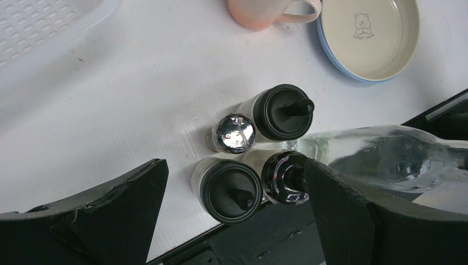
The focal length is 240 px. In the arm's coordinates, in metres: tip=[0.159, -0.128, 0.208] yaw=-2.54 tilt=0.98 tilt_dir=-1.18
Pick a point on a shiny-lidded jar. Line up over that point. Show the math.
Shiny-lidded jar: pixel (278, 165)
Spot straight below the gripper: (195, 157)
Error right in the picture ~ 0.071 m
Error up in the picture ~ -0.005 m
Picture right, in the arm's axes = (cos(yaw), sin(yaw)) = (cos(-2.54), sin(-2.54)) = (-0.824, -0.566)
Picture up, in the arm's axes = (-sin(yaw), cos(yaw)) = (0.566, -0.824)
Move = error right * picture right + error up * picture up = 0.071 * (-0.824, -0.566) + (-0.005) * (0.566, -0.824) = (-0.061, -0.036) m
New position = tip + move = (0.159, -0.128) + (-0.061, -0.036) = (0.098, -0.164) m
Length of the move = sqrt((-0.061)**2 + (-0.036)**2) = 0.071 m
Lined up already (within 0.02 m)? 0.071 >= 0.02, so no
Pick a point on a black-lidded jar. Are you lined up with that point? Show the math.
Black-lidded jar: pixel (278, 110)
Spot straight below the gripper: (195, 157)
Error right in the picture ~ 0.070 m
Error up in the picture ~ 0.051 m
Picture right, in the arm's axes = (cos(yaw), sin(yaw)) = (cos(-2.54), sin(-2.54)) = (-0.824, -0.566)
Picture up, in the arm's axes = (-sin(yaw), cos(yaw)) = (0.566, -0.824)
Move = error right * picture right + error up * picture up = 0.070 * (-0.824, -0.566) + 0.051 * (0.566, -0.824) = (-0.029, -0.082) m
New position = tip + move = (0.159, -0.128) + (-0.029, -0.082) = (0.130, -0.210) m
Length of the move = sqrt((-0.029)**2 + (-0.082)**2) = 0.087 m
Lined up (within 0.02 m)? 0.087 >= 0.02, so no
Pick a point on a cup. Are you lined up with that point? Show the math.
Cup: pixel (255, 13)
Spot straight below the gripper: (195, 157)
Error right in the picture ~ 0.071 m
Error up in the picture ~ 0.193 m
Picture right, in the arm's axes = (cos(yaw), sin(yaw)) = (cos(-2.54), sin(-2.54)) = (-0.824, -0.566)
Picture up, in the arm's axes = (-sin(yaw), cos(yaw)) = (0.566, -0.824)
Move = error right * picture right + error up * picture up = 0.071 * (-0.824, -0.566) + 0.193 * (0.566, -0.824) = (0.051, -0.199) m
New position = tip + move = (0.159, -0.128) + (0.051, -0.199) = (0.210, -0.327) m
Length of the move = sqrt(0.051**2 + (-0.199)**2) = 0.205 m
Lined up (within 0.02 m)? 0.205 >= 0.02, so no
